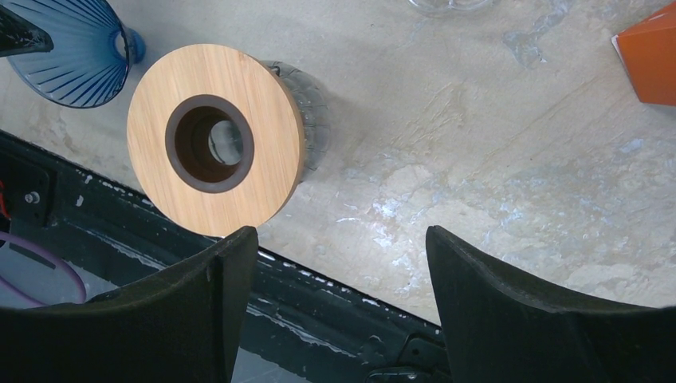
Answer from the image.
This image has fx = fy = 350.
Under 400 millimetres from my fingertips to the orange box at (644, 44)? (Y/N)
Answer: Y
